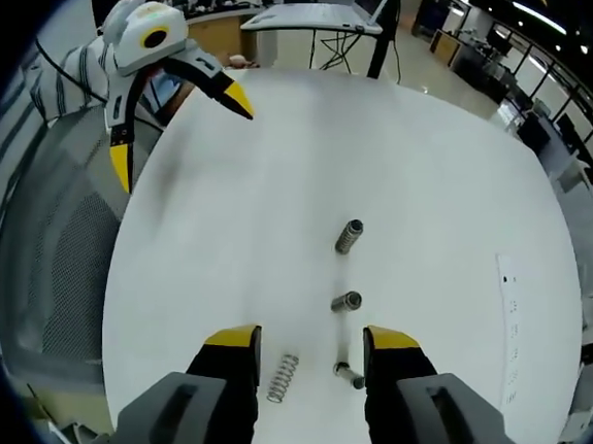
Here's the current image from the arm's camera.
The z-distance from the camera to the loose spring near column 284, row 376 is 16.9 centimetres.
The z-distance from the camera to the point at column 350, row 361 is 17.9 centimetres.
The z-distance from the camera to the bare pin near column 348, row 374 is 14.0 centimetres.
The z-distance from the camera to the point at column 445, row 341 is 18.4 centimetres.
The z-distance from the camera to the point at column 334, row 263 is 22.6 centimetres.
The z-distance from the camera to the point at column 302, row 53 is 223.8 centimetres.
